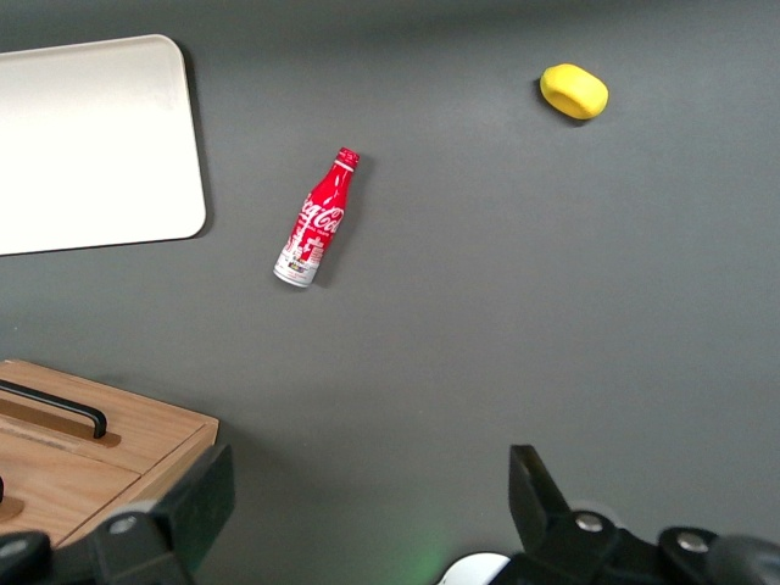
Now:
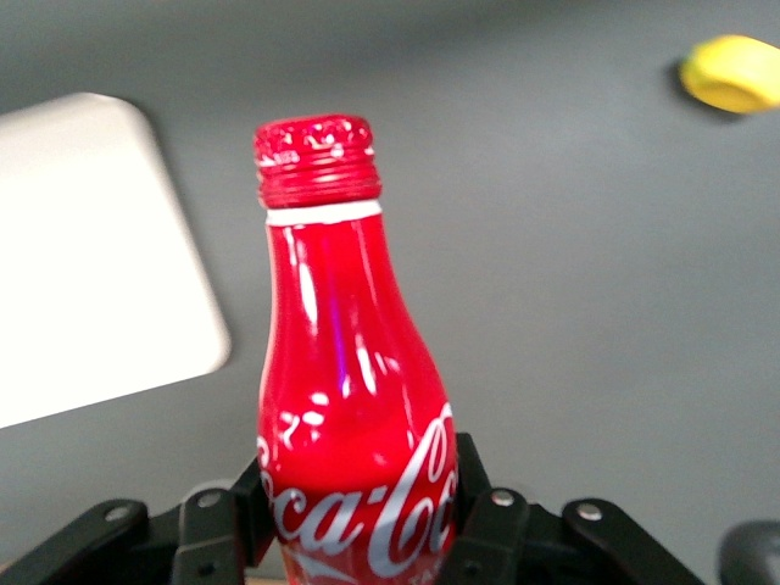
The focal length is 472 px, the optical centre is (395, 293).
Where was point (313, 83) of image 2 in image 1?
[296, 51]
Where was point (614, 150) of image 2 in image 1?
[492, 130]
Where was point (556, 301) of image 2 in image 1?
[438, 230]
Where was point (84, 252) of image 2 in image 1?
[123, 137]
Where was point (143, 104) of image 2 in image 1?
[183, 45]
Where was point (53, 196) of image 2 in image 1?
[111, 96]
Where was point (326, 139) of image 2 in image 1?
moved
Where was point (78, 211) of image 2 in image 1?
[125, 109]
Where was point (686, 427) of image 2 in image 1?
[524, 345]
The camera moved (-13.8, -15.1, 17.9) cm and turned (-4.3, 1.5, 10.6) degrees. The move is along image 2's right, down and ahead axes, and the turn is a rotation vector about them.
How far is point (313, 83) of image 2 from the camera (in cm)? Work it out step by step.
Same point in image 1: (296, 51)
Lens distortion: small
Without the rotation = (296, 51) rotated by (4.3, -1.5, -10.6) degrees = (230, 28)
Parallax in x = 230 − 313 = -83 px
Pixels from centre = 230 − 395 = -165 px
Depth = (focal length × move right − pixels from centre × move ahead) / parallax = (472 × (-13.8) − (-165) × 17.9) / (-83) = (-6513.6 − (-2953.5)) / (-83) = -3560.1 / (-83) = 42.9 cm
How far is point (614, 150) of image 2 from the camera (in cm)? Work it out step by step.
Same point in image 1: (492, 130)
Lens distortion: small
Without the rotation = (492, 130) rotated by (4.3, -1.5, -10.6) degrees = (446, 76)
Parallax in x = 446 − 614 = -168 px
Pixels from centre = 446 − 395 = 51 px
Depth = (focal length × move right − pixels from centre × move ahead) / parallax = (472 × (-13.8) − 51 × 17.9) / (-168) = (-6513.6 − 912.9) / (-168) = -7426.5 / (-168) = 44.2 cm
